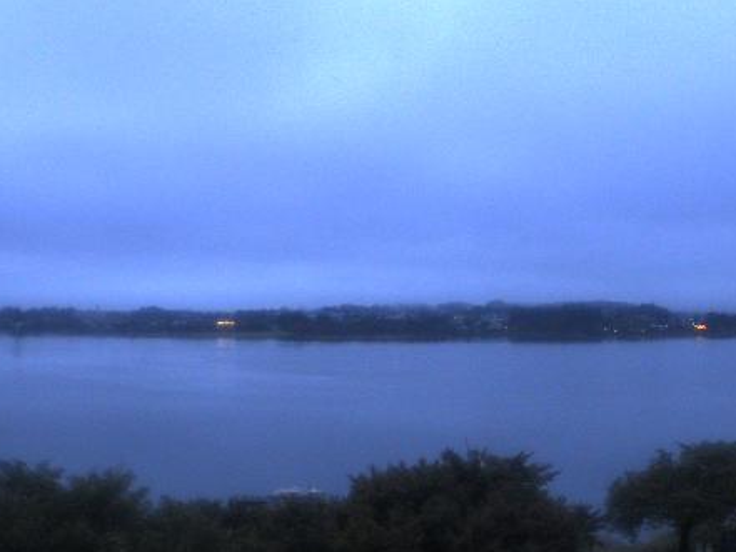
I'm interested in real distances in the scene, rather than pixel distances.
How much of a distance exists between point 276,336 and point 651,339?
44.1 ft

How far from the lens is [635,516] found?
27.0 metres

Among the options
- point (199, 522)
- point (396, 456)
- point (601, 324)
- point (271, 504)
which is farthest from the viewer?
point (601, 324)

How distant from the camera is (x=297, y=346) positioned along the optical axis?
36.3m

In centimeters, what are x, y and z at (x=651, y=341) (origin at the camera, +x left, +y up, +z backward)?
(-976, -224, -4063)

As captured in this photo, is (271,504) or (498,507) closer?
(498,507)

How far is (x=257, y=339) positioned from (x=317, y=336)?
183cm

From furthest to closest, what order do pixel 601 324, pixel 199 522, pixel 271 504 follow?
pixel 601 324 → pixel 271 504 → pixel 199 522

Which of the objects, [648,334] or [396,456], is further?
[648,334]

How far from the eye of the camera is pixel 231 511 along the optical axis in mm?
15102

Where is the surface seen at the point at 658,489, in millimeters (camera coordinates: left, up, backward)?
(-6564, -4834, -26687)

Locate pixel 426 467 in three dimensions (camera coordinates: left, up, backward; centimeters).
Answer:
(-67, -221, -1374)

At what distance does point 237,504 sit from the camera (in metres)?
15.5

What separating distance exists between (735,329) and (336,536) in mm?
31854

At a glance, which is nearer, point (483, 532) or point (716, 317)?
point (483, 532)

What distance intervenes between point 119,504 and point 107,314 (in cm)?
2074

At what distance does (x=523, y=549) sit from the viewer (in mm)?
12541

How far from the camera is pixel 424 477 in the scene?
13522mm

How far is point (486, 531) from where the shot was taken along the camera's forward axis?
12677 millimetres

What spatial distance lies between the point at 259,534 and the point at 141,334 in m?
18.3

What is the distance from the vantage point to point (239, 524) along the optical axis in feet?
48.1

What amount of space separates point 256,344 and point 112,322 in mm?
6122

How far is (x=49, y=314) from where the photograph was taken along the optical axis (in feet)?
101
